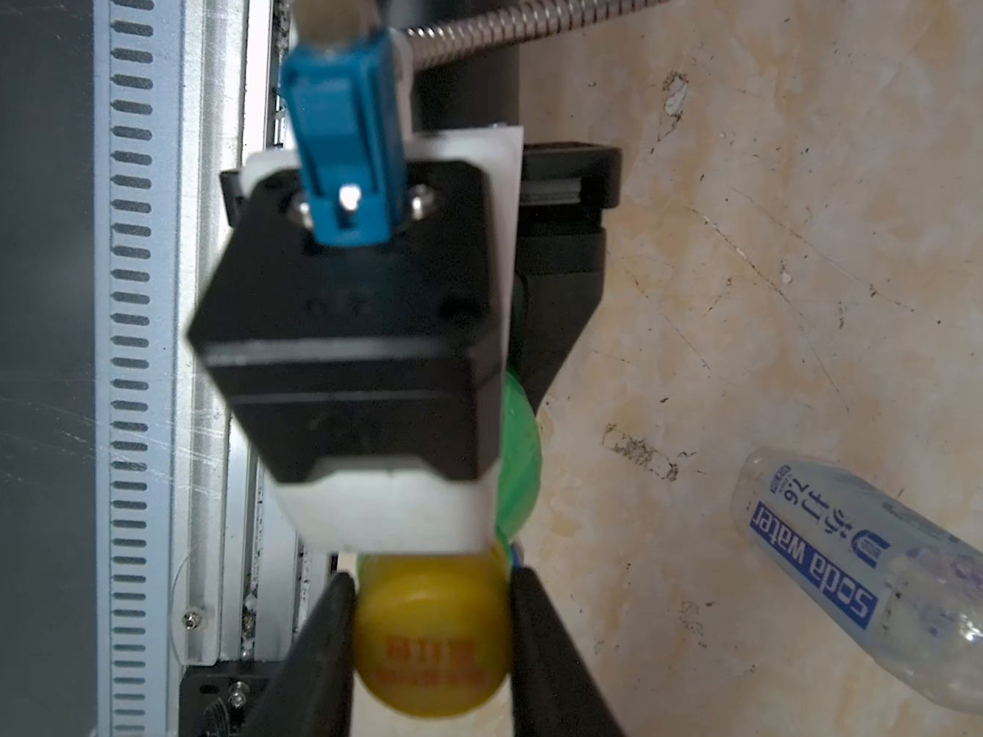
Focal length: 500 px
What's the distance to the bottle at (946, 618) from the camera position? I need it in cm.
about 19.9 centimeters

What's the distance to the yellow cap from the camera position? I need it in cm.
about 8.2 centimeters

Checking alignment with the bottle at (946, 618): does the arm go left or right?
right

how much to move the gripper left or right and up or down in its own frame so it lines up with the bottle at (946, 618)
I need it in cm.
right: 20.5 centimeters, down: 10.0 centimeters

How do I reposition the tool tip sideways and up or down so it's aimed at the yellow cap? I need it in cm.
left: 0.1 centimeters, up: 1.3 centimeters

